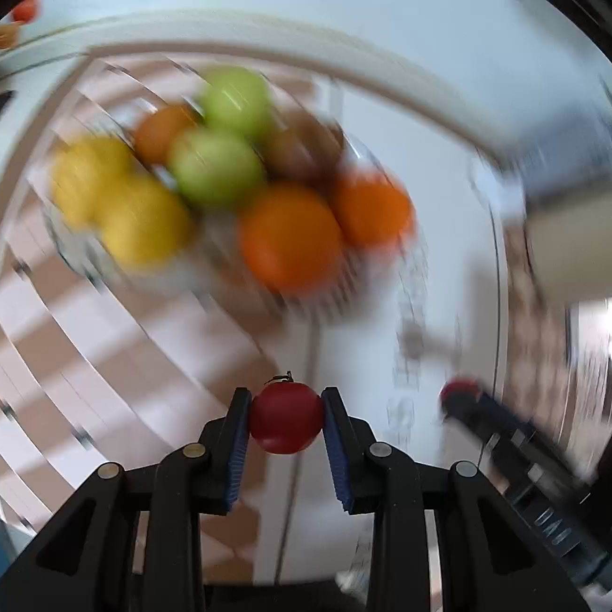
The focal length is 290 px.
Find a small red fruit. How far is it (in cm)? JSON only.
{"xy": [285, 418], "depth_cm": 10.7}
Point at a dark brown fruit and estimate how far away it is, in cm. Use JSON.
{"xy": [305, 151], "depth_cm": 15.6}
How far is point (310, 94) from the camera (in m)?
0.227
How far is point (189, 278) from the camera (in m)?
0.178
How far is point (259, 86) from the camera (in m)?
0.142
